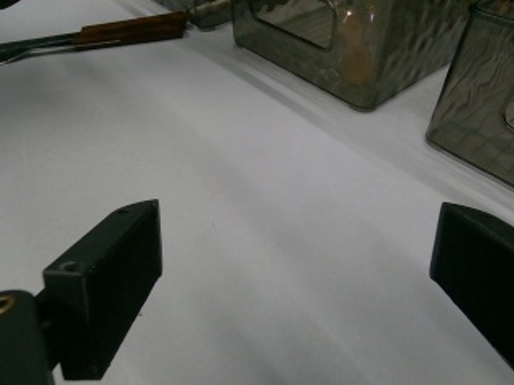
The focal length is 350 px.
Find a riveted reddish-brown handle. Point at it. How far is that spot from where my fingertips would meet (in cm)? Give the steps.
Where the fingertips would meet: pixel (289, 212), depth ~ 11.2 cm
Riveted reddish-brown handle: pixel (161, 28), depth ~ 31.8 cm
Ahead = object depth - fingertip depth = 31.8 - 11.2 = 20.6 cm
Right of the fingertips ~ -10.0 cm
Down from the fingertips ~ -15.7 cm
Straight-line distance = sqrt(ahead**2 + right**2 + down**2) = sqrt(20.6**2 + (-10.0)**2 + (-15.7)**2) = 27.8 cm
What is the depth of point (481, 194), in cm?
18.2
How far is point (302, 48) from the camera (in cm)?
24.5
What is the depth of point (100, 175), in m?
0.203
